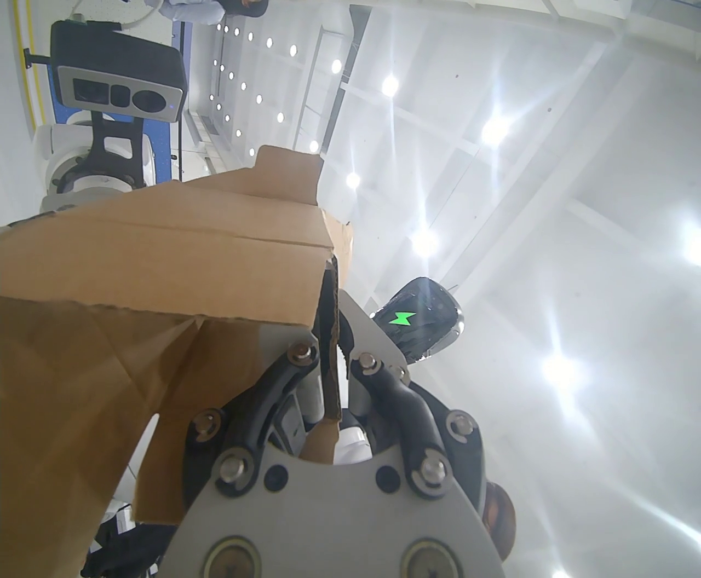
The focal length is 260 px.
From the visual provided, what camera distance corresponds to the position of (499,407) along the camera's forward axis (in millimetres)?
3879

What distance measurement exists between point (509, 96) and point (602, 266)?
8.287ft

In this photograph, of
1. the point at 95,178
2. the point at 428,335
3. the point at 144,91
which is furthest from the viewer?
the point at 428,335

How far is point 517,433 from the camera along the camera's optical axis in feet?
12.134

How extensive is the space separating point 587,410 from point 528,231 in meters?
2.476

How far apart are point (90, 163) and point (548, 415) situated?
15.954 ft

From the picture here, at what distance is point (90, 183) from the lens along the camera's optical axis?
179mm

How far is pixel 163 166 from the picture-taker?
2.547 m

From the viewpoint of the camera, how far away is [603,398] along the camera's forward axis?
3.036m

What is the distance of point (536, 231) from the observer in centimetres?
354.8

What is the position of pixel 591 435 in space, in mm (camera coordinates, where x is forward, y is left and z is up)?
(3021, -3216, -1776)

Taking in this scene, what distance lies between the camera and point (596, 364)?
3152 millimetres

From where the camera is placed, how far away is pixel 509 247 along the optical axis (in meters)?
3.760

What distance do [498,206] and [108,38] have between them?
14.776 ft

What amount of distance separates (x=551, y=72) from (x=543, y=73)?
8.8 cm

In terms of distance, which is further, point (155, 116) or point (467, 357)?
point (467, 357)

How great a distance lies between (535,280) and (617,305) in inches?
37.09

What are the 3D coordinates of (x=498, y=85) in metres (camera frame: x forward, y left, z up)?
(3.315, -2.189, 2.794)

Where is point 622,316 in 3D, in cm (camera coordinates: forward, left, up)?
(296.0, -351.1, -28.0)

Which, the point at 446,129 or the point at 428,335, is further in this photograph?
the point at 446,129

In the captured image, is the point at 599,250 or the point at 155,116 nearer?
the point at 155,116

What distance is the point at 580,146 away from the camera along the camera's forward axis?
10.178ft

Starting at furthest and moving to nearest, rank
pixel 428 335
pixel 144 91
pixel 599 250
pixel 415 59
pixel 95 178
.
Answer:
pixel 415 59, pixel 599 250, pixel 428 335, pixel 95 178, pixel 144 91
